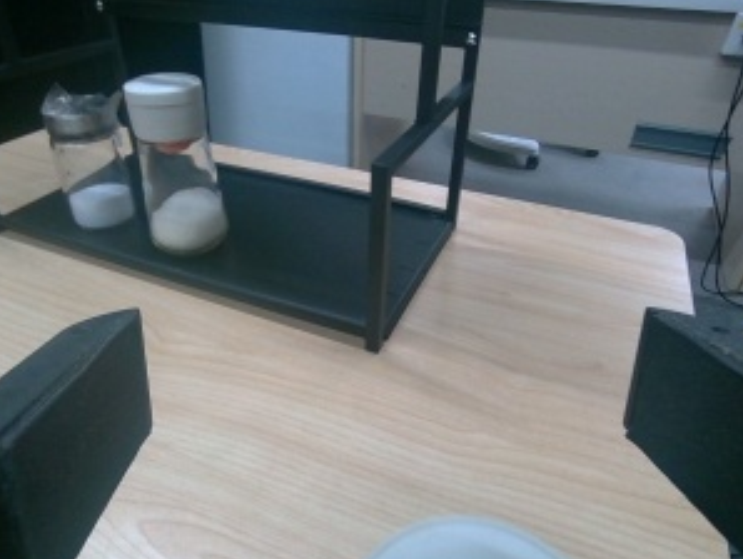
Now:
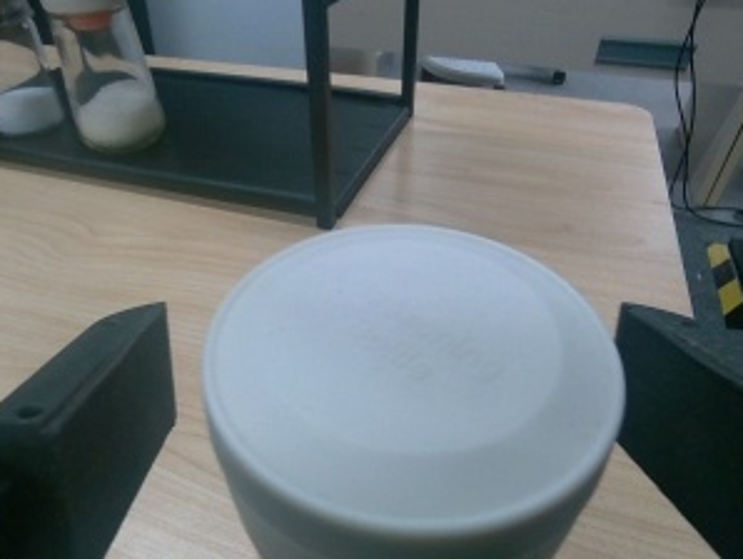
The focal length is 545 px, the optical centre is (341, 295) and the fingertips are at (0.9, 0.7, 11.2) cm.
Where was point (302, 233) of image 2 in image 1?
[352, 354]
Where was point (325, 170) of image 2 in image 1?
[377, 297]
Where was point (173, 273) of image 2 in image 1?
[233, 389]
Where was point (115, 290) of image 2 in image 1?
[181, 403]
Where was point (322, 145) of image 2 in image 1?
[374, 279]
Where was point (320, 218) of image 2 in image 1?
[368, 341]
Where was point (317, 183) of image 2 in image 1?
[370, 310]
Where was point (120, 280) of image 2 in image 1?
[186, 393]
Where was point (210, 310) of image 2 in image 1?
[268, 433]
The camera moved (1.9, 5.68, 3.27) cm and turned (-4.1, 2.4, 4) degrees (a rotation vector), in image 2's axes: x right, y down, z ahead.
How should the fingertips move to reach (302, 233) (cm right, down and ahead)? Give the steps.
Same point in image 1: (352, 354)
Lens distortion: small
Corrected for the turn = (352, 354) rotated by (4.1, -2.4, -4) degrees = (332, 315)
Parallax in y = 315 - 233 = 82 px
Pixels from centre = 315 - 295 = 20 px
Depth = (focal length * move down - pixels from centre * move ahead) / parallax = (545 * 5.68 - 20 * 3.27) / 82 = (3095.6 - 65.4) / 82 = 3030.2 / 82 = 37.0 cm
Right of the camera = (x - centre x) * depth / focal length = (302 - 341) * 37.0 / 545 = -2.6 cm
Down from the camera = (y - centre y) * depth / focal length = (233 - 295) * 37.0 / 545 = -4.2 cm
From the fingertips = (right, down, depth) - fingertips = (-2.6, -4.2, 37.0) - (0.9, 0.7, 11.2) = (-3.5, -4.9, 25.8) cm
Between the fingers? no
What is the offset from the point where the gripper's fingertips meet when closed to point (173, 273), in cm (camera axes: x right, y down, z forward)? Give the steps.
Same point in image 1: (233, 389)
Lens distortion: small
Corrected for the turn = (233, 389) rotated by (4.1, -2.4, -4) degrees = (216, 358)
Parallax in y = 358 - 273 = 85 px
Pixels from centre = 358 - 295 = 63 px
Depth = (focal length * move down - pixels from centre * move ahead) / parallax = (545 * 5.68 - 63 * 3.27) / 85 = (3095.6 - 206.01) / 85 = 2889.59 / 85 = 34.0 cm
Right of the camera = (x - centre x) * depth / focal length = (173 - 341) * 34.0 / 545 = -10.5 cm
Down from the camera = (y - centre y) * depth / focal length = (273 - 295) * 34.0 / 545 = -1.4 cm
From the fingertips = (right, down, depth) - fingertips = (-10.5, -1.4, 34.0) - (0.9, 0.7, 11.2) = (-11.4, -2.1, 22.8) cm
Between the fingers? no
